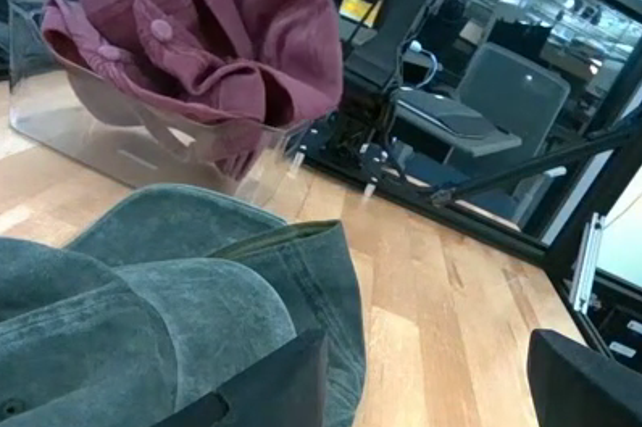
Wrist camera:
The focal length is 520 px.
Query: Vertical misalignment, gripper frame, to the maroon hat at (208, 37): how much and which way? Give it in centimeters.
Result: up 8.3
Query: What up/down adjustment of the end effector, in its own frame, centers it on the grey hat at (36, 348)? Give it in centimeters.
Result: down 6.3
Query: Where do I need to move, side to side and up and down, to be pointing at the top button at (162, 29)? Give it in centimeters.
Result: left 18.6, up 8.9
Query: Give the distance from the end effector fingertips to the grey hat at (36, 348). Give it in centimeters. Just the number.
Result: 20.5
